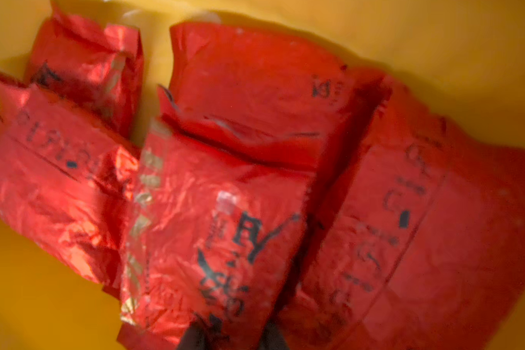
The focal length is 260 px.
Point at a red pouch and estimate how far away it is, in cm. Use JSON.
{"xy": [85, 63], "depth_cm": 11.9}
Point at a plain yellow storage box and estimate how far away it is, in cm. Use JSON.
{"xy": [489, 37], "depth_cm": 7.8}
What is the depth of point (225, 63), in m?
0.102
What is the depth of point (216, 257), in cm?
7.5
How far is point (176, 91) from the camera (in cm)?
10.8
